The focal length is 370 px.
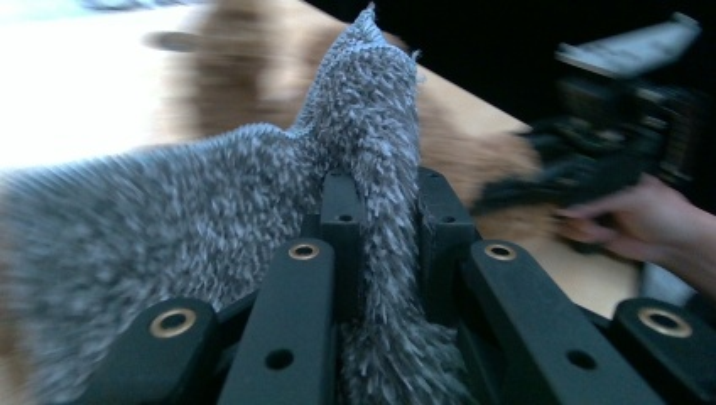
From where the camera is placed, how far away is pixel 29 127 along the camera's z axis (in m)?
0.281

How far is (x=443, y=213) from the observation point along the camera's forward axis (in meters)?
0.086

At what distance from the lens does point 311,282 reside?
0.067m

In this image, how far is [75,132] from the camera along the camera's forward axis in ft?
0.946

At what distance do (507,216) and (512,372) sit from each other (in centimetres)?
20.8

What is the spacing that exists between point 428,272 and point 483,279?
0.66 inches

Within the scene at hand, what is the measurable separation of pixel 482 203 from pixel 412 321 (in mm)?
173

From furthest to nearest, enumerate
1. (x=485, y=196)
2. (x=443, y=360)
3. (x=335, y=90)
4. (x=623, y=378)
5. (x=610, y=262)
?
(x=610, y=262) → (x=485, y=196) → (x=335, y=90) → (x=443, y=360) → (x=623, y=378)

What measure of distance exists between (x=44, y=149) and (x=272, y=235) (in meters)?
0.259

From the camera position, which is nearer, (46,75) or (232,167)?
(232,167)

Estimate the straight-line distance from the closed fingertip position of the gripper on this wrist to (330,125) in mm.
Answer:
36

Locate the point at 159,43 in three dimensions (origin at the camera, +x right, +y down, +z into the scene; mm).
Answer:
(-224, -180, 410)

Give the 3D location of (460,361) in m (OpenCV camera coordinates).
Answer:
(0.022, 0.034, 0.078)

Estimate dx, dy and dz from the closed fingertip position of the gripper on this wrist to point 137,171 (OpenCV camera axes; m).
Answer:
(-0.078, -0.012, 0.002)

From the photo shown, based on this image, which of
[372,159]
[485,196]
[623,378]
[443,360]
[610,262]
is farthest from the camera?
[610,262]

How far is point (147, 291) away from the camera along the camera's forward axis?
0.103 m

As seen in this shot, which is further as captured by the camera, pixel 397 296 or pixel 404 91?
pixel 404 91

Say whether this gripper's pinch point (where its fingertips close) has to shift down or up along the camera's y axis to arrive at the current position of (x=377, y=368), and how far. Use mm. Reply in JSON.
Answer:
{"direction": "down", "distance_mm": 35}

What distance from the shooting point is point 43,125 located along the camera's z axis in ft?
0.936

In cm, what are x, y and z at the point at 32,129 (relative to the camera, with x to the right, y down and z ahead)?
(-25.1, -5.7, 28.1)

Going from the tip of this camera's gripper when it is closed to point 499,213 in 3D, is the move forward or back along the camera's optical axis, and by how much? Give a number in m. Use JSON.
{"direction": "forward", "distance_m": 0.136}

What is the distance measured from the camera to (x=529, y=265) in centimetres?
7.2

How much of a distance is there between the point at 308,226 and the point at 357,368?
0.117 feet

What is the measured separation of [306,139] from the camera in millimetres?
135

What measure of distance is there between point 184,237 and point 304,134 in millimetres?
55

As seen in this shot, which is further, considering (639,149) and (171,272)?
(639,149)

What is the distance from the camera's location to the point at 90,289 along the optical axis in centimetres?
10.0
